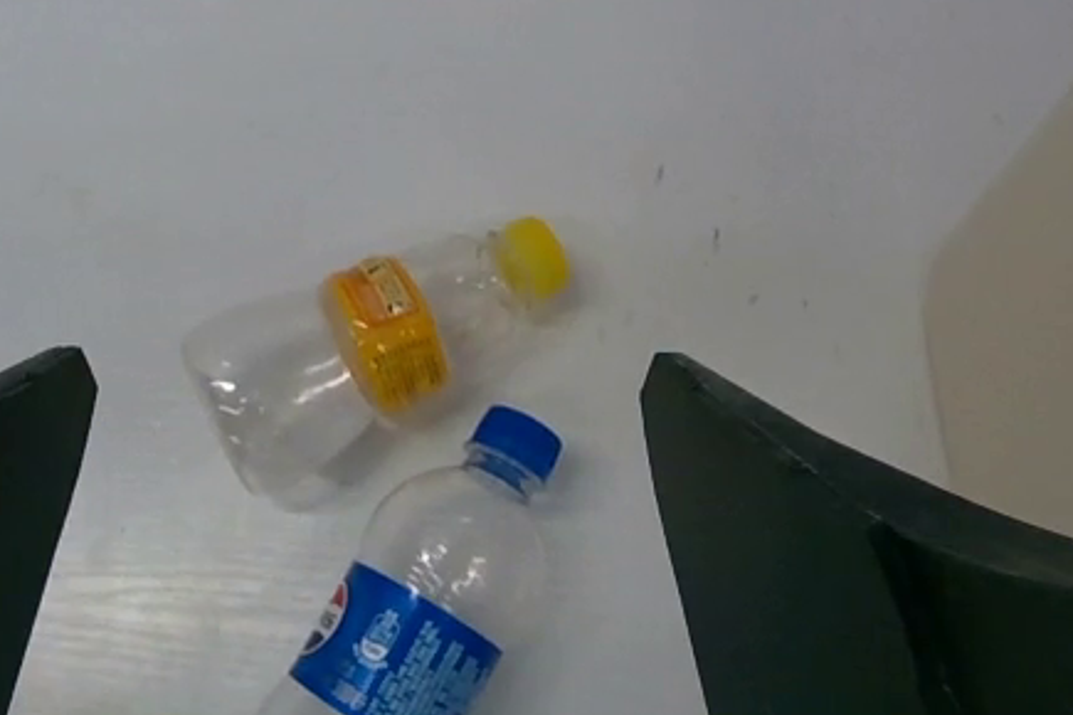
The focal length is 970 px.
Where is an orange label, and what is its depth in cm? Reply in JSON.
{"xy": [373, 306], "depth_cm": 34.1}
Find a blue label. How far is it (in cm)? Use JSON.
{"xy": [403, 666], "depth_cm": 28.7}
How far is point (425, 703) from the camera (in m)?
0.286
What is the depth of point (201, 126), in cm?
44.1
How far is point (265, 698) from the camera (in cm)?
34.0
